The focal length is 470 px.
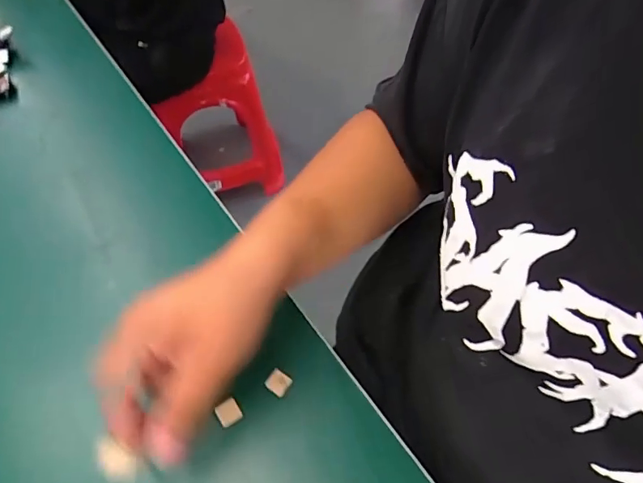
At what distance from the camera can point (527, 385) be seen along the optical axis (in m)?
0.286

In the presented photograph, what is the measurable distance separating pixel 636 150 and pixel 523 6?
3.67 inches

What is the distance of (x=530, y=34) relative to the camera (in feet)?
0.776

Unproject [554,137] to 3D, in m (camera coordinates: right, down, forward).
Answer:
(0.114, -0.051, 0.229)

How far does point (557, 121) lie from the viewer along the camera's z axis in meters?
0.227

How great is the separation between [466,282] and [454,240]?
0.092 ft

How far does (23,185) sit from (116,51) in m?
0.479

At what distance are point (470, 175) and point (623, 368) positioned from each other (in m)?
0.128

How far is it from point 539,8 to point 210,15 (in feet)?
3.100

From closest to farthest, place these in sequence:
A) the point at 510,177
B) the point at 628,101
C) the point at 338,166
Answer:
the point at 628,101, the point at 510,177, the point at 338,166

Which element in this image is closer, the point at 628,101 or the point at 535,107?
the point at 628,101

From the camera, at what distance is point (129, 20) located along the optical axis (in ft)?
2.883

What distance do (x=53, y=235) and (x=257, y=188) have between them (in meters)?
0.847

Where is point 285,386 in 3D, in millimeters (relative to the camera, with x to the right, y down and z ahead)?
(-28, 112, 357)

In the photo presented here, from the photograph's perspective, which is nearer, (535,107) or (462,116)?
(535,107)

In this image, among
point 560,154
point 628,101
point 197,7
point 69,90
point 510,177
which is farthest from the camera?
point 197,7

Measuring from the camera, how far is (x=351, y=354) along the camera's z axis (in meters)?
0.458

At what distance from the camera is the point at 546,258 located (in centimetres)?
24.1

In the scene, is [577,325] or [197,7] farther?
[197,7]

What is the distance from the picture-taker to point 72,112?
568 millimetres

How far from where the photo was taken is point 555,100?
0.227 m

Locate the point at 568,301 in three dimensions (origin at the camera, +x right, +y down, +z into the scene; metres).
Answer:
(0.126, 0.030, 0.237)

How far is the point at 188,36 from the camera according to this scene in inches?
39.35
